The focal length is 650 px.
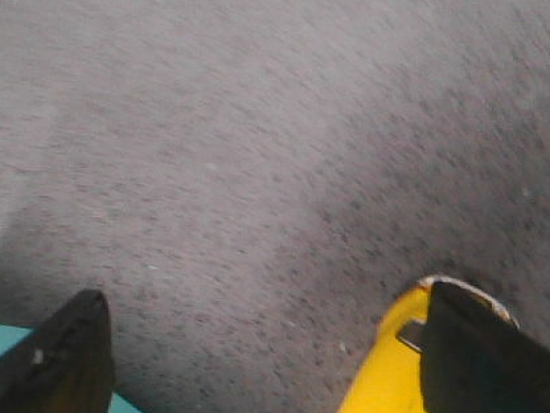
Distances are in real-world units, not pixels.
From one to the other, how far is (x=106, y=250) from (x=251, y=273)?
3.43 inches

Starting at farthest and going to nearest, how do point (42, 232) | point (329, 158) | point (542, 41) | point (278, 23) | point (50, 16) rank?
1. point (50, 16)
2. point (42, 232)
3. point (278, 23)
4. point (329, 158)
5. point (542, 41)

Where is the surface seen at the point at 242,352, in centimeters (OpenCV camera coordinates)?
(-1.4, 6.4, 28.8)

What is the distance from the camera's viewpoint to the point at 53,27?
0.395 metres

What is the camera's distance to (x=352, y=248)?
10.85 inches

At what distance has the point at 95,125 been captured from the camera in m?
0.360

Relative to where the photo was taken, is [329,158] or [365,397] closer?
[365,397]

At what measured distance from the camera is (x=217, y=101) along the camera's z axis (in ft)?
1.068

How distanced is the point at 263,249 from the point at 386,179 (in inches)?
2.50

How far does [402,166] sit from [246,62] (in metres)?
0.100

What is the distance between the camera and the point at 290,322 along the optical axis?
281 mm

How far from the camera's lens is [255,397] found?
0.920 feet

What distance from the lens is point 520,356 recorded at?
9.1 centimetres

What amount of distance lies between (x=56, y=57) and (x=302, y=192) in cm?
19.2

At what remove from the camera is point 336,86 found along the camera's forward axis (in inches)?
11.67

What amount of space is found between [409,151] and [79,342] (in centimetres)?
20.2

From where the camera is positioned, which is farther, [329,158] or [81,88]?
[81,88]

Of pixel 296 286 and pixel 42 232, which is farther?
pixel 42 232

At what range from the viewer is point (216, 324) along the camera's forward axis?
0.297 meters

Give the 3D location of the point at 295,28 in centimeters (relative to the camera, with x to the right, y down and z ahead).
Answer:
(1.0, -8.6, 31.4)

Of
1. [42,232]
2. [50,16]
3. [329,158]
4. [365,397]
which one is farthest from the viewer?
[50,16]

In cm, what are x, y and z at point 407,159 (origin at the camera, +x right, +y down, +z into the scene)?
(5.6, -2.0, 27.4)

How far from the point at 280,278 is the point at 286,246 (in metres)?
0.014
